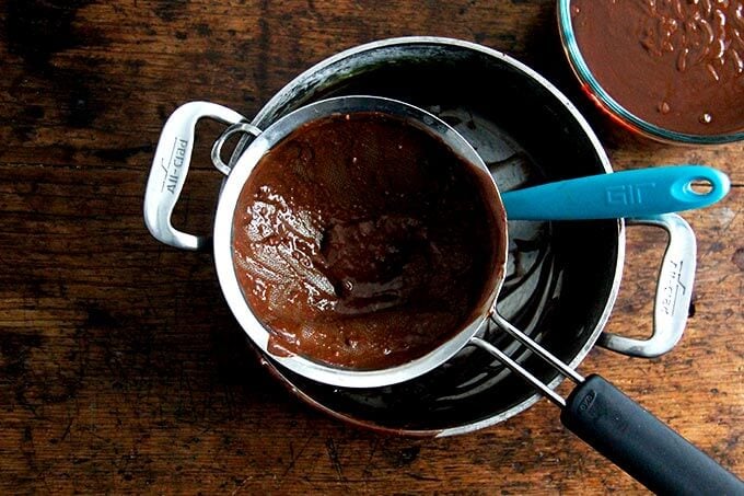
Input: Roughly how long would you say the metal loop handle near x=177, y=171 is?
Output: Estimated 9.8 cm.
